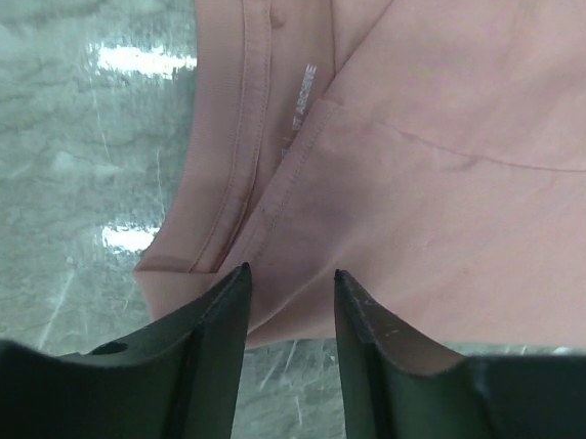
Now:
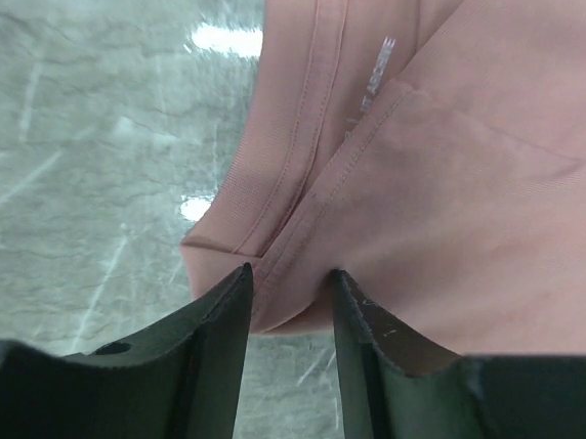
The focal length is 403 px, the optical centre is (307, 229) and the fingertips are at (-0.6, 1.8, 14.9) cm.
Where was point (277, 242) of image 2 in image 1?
[230, 257]
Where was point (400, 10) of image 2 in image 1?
[317, 40]
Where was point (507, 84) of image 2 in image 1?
[413, 98]
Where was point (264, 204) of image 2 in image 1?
[213, 222]
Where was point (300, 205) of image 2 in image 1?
[250, 219]
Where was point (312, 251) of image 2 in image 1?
[266, 263]
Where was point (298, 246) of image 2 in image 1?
[252, 259]
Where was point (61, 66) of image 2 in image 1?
out of view
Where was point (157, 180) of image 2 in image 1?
[102, 210]
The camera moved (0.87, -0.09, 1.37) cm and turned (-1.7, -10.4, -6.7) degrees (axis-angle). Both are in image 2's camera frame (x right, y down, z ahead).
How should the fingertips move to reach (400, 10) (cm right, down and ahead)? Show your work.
Same point in image 1: (317, 40)
Lens distortion: small
With the camera's turn undone = (317, 40) rotated by (1.7, 10.4, 6.7) degrees = (416, 27)
Parallax in y = 27 - 10 = 17 px
Pixels from centre = 27 - 229 = -202 px
Depth = (focal length × move down - pixels from centre × move ahead) / parallax = (403 × (-0.09) - (-202) × 1.37) / 17 = (-36.27 - (-276.74)) / 17 = 240.47 / 17 = 14.1 cm
Right of the camera = (x - centre x) × depth / focal length = (400 - 307) × 14.1 / 403 = 3.3 cm
Down from the camera = (y - centre y) × depth / focal length = (10 - 229) × 14.1 / 403 = -7.7 cm
Offset = (right, down, depth) - fingertips = (3.3, -7.7, 14.1) - (-0.6, 1.8, 14.9) = (3.9, -9.5, -0.8) cm
Between the fingers? no
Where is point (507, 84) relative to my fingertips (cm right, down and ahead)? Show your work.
Same point in image 1: (413, 98)
Lens distortion: small
With the camera's turn undone = (413, 98) rotated by (1.7, 10.4, 6.7) degrees = (515, 94)
Parallax in y = 94 - 84 = 10 px
Pixels from centre = 94 - 229 = -135 px
Depth = (focal length × move down - pixels from centre × move ahead) / parallax = (403 × (-0.09) - (-135) × 1.37) / 10 = (-36.27 - (-184.95)) / 10 = 148.68 / 10 = 14.9 cm
Right of the camera ≈ 7.5 cm
Down from the camera ≈ -5.5 cm
Offset = (right, down, depth) - fingertips = (7.5, -5.5, 14.9) - (-0.6, 1.8, 14.9) = (8.1, -7.3, 0.0) cm
Between the fingers? no
